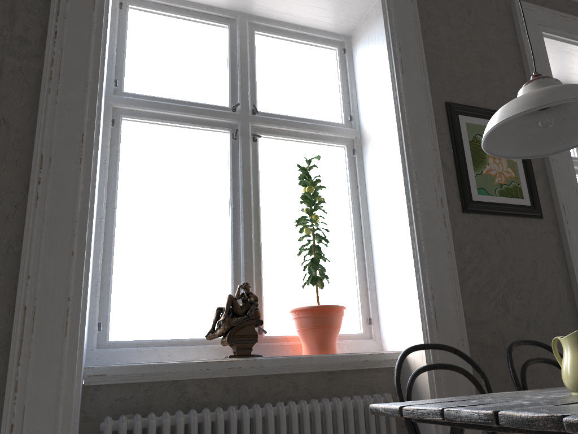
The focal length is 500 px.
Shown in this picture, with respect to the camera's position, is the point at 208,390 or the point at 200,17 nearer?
the point at 208,390

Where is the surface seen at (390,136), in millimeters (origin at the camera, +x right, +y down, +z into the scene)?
(403, -407, 2530)

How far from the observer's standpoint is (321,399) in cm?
209

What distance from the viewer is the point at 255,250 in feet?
7.95

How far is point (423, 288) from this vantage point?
2220 mm

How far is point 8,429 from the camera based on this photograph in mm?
1499

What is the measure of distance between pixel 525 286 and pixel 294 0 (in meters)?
1.92

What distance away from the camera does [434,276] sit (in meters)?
2.26

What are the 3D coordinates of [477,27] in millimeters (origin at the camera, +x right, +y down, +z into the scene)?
(985, -1112, 2944)

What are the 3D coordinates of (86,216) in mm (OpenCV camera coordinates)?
(-797, -3, 1775)

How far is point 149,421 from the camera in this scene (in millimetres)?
1782

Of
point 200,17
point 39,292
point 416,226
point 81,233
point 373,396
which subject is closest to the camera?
point 39,292

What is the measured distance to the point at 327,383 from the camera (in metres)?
2.17

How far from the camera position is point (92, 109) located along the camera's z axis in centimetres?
190

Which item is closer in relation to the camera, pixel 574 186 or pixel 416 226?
pixel 416 226

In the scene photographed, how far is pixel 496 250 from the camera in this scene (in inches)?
97.5

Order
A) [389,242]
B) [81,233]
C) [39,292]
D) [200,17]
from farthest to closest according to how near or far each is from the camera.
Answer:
[200,17] > [389,242] > [81,233] > [39,292]

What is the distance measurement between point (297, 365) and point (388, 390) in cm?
47

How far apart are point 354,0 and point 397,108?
2.34ft

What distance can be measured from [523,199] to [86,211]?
2.11 metres

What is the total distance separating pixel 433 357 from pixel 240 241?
3.36 feet

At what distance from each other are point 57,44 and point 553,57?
9.91 ft
